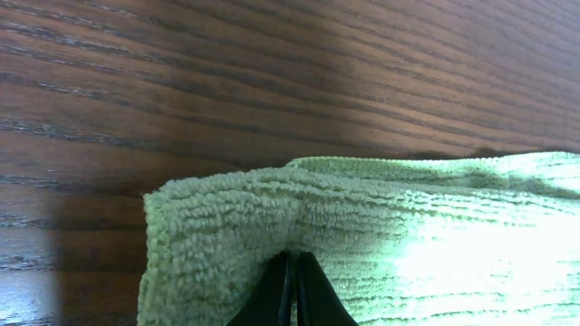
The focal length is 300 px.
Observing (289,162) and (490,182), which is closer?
(289,162)

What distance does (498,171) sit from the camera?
142 mm

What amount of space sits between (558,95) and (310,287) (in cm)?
21.2

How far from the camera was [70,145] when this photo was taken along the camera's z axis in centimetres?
7.4

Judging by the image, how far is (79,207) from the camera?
2.93 inches

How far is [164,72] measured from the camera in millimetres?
83

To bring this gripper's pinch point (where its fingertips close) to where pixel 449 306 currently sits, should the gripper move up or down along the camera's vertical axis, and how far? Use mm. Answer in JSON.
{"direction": "down", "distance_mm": 27}

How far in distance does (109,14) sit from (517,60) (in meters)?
0.19

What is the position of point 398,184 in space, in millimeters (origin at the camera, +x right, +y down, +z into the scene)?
(40, 8, 111)

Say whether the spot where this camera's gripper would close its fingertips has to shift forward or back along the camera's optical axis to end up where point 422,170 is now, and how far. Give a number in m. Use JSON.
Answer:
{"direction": "forward", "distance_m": 0.027}

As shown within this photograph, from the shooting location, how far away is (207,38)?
3.46 inches

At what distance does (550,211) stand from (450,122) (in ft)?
0.22

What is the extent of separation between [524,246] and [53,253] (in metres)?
0.18

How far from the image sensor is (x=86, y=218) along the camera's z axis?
0.07 m

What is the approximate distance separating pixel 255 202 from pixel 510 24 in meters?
0.17

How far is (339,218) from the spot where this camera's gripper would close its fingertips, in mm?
23

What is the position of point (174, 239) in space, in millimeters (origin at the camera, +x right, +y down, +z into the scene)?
(-32, 20, 79)

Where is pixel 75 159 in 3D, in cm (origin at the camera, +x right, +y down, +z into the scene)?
(-5.5, -0.1, 7.4)

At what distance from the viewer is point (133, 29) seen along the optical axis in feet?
0.26

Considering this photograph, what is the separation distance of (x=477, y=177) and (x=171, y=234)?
13.0 centimetres

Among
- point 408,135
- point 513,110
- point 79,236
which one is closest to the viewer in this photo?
point 79,236

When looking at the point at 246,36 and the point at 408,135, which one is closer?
the point at 246,36

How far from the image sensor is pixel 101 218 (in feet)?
0.25

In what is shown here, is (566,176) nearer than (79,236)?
No

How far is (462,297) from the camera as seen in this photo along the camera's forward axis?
0.413ft

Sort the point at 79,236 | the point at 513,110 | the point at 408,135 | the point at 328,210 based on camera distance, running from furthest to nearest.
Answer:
the point at 513,110 → the point at 408,135 → the point at 328,210 → the point at 79,236

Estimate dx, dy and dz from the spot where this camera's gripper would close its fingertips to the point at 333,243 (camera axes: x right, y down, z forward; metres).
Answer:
(0.015, -0.007, 0.004)
